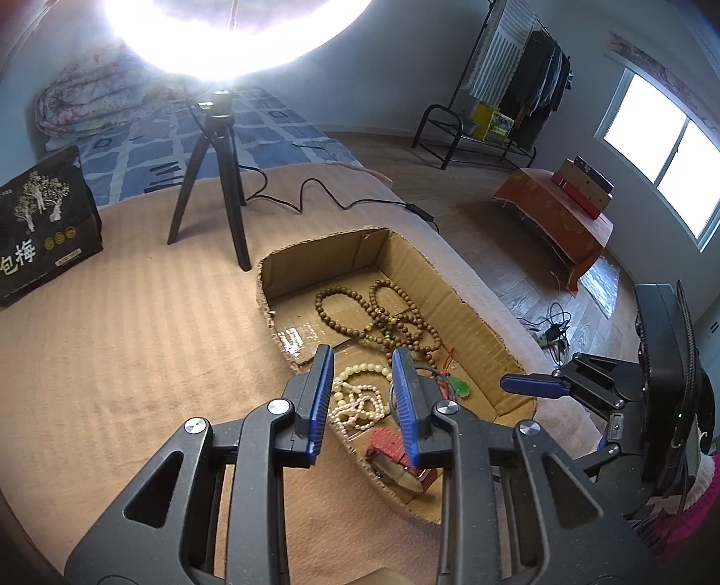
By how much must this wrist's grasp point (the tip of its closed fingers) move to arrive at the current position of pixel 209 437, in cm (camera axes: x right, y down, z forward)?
(-4.4, 1.0, -6.8)

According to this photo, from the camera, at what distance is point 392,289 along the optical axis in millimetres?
331

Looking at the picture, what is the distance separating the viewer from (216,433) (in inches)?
2.65

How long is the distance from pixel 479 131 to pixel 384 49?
0.919 m

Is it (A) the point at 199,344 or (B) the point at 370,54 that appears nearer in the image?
(A) the point at 199,344

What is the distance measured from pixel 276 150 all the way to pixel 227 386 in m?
0.526

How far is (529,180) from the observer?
1.266 meters

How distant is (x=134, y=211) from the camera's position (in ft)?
1.009

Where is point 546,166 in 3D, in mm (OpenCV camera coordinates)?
(1967, -1249, 2258)

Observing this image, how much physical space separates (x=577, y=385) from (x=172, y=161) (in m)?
0.713

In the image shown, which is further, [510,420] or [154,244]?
[154,244]

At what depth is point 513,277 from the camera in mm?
1058

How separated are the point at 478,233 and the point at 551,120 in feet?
7.162

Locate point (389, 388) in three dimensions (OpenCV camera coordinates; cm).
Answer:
(2.6, 9.9, 25.0)

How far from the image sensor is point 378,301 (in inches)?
12.36

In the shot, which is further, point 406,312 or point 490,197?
point 490,197

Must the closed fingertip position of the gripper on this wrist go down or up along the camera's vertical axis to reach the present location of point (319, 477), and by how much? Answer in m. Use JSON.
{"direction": "down", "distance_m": 0.121}

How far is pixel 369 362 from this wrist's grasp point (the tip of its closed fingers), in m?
0.140

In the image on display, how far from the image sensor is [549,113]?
155.3 centimetres

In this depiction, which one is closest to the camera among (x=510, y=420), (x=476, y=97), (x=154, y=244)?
(x=510, y=420)

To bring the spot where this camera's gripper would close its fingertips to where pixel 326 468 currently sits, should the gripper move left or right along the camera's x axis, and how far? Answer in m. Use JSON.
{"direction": "left", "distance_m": 0.028}

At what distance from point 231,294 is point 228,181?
0.402ft

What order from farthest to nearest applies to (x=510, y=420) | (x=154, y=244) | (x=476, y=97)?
(x=476, y=97) > (x=154, y=244) > (x=510, y=420)

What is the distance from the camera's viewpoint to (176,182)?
395 mm

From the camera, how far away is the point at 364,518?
0.166 metres

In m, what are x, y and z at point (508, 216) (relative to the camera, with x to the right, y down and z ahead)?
(0.893, -0.409, 1.477)

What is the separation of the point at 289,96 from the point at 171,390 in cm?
161.5
